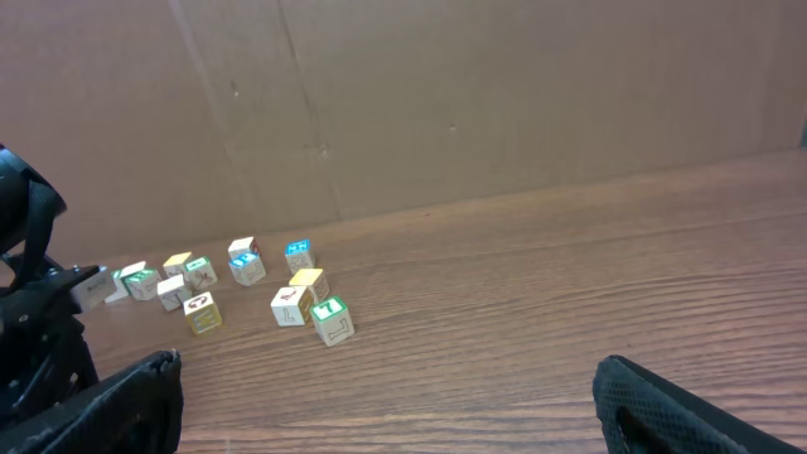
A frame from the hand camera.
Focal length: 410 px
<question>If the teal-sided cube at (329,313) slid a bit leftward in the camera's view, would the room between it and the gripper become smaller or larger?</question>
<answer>larger</answer>
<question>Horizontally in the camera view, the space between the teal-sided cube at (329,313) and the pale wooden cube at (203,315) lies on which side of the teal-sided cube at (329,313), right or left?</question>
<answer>left</answer>
